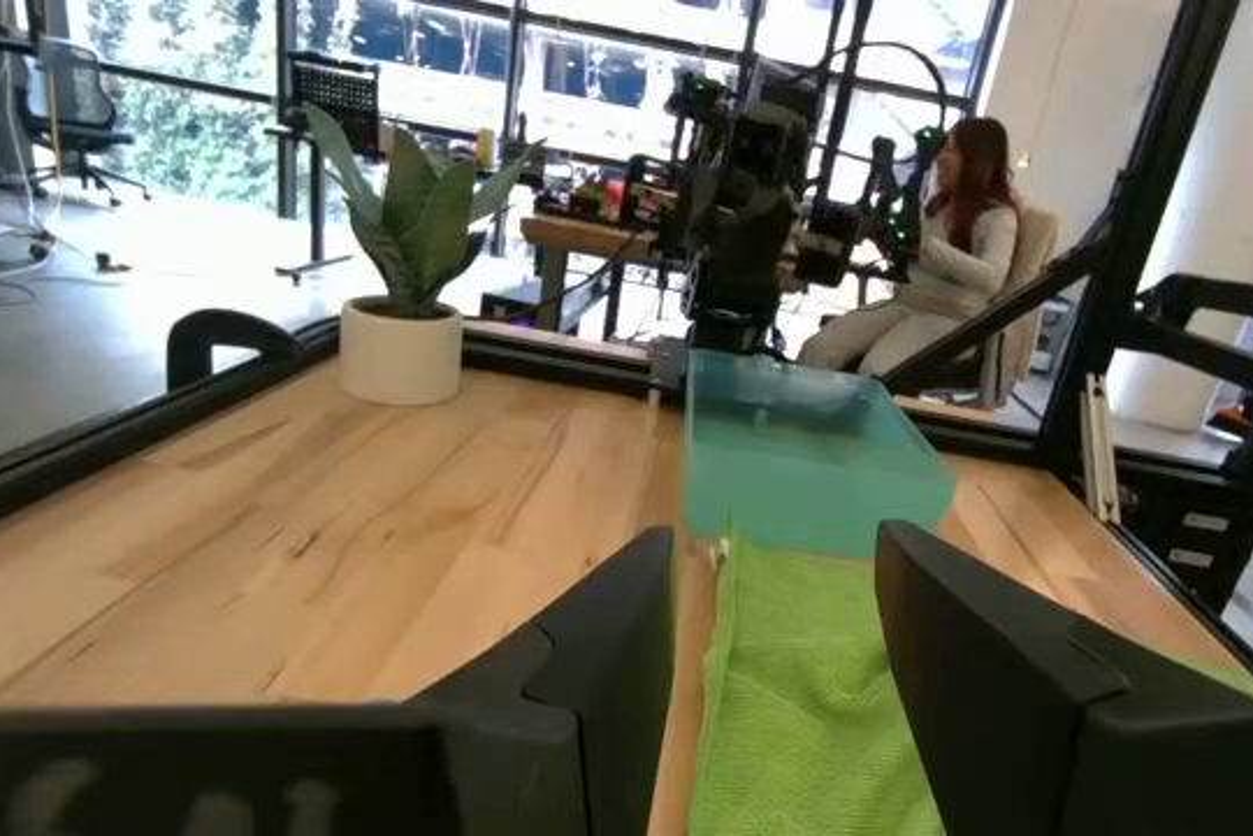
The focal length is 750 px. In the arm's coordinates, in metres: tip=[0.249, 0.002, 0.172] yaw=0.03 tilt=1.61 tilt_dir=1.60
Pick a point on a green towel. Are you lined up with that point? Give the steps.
Green towel: at (813, 767)
Going straight down, the gripper lands: below the picture
Error right in the picture ~ 0.071 m
Error up in the picture ~ 0.164 m
Picture right, in the arm's axes = (cos(yaw), sin(yaw)) = (cos(0.03), sin(0.03)) = (1.000, 0.030)
Picture up, in the arm's axes = (-sin(yaw), cos(yaw)) = (-0.030, 1.000)
Move = error right * picture right + error up * picture up = 0.071 * (1.000, 0.030) + 0.164 * (-0.030, 1.000) = (0.066, 0.166) m
Goal = tip + move = (0.249, 0.002) + (0.066, 0.166) = (0.315, 0.168) m
Distance to move = sqrt(0.066**2 + 0.166**2) = 0.179 m
Lined up (within 0.02 m)? 0.179 >= 0.02, so no
